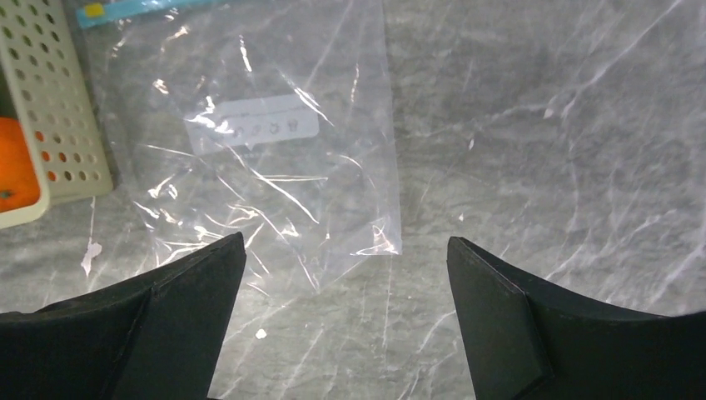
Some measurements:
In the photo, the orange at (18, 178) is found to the left of the gripper.
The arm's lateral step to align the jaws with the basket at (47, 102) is twenty-three centimetres left.
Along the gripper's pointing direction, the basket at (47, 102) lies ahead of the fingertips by fifteen centimetres.
